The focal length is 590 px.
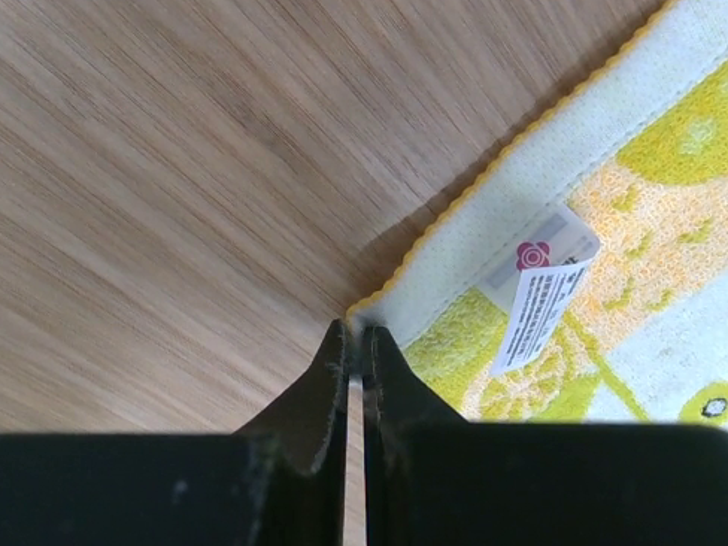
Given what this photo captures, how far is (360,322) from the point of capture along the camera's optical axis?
15.2 cm

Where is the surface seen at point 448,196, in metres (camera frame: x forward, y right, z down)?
(0.141, 0.020, -0.019)

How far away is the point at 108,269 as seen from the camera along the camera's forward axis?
5.44 inches

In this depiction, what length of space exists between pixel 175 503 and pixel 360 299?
0.402 ft

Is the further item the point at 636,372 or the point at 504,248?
the point at 636,372

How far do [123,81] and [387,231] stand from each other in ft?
0.219

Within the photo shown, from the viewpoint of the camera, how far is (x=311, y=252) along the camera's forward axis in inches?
5.67

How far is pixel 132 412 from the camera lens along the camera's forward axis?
0.533 ft

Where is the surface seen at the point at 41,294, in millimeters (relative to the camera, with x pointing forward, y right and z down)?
(139, -76, 5)

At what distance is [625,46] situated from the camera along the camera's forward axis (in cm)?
12.8

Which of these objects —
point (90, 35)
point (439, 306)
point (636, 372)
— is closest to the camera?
point (90, 35)

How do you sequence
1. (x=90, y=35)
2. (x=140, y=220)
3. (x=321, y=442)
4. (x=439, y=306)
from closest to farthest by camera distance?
(x=321, y=442), (x=90, y=35), (x=140, y=220), (x=439, y=306)

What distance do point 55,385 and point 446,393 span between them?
105 mm

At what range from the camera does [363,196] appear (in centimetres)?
13.8

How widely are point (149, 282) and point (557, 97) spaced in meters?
0.105

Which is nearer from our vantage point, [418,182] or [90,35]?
[90,35]

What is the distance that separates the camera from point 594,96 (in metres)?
0.132

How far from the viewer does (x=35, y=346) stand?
0.146 m

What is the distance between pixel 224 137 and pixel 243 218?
0.020 m

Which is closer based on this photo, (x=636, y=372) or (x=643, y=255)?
(x=643, y=255)

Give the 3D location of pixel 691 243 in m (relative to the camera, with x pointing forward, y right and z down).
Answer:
(0.159, 0.091, -0.008)

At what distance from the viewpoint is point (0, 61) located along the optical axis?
11.1 cm

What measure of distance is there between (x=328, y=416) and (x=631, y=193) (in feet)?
0.336
